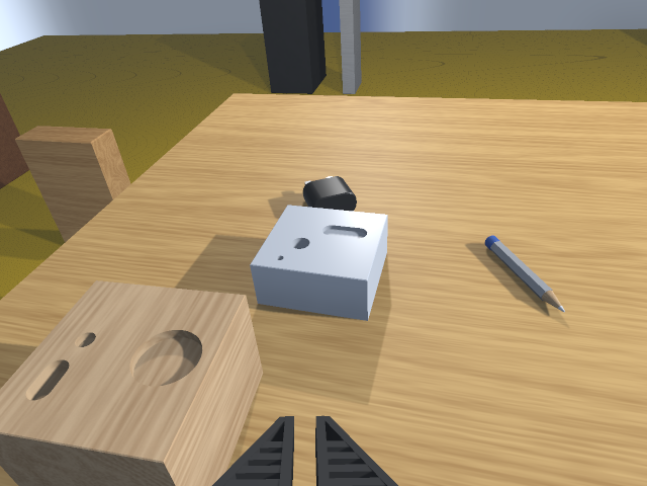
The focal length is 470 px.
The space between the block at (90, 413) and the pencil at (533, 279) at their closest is 19.5 cm.
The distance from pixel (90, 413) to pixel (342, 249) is 18.5 cm.
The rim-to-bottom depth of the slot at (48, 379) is 0.7 cm.
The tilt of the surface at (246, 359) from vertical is 0°.
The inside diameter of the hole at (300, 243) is 1.4 cm.
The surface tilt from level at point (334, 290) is 90°.
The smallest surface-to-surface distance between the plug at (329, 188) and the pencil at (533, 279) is 11.7 cm.
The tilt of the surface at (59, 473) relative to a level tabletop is 90°.
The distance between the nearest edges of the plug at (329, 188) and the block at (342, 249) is 3.1 cm.
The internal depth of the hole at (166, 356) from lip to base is 0.6 cm.
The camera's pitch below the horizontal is 36°.
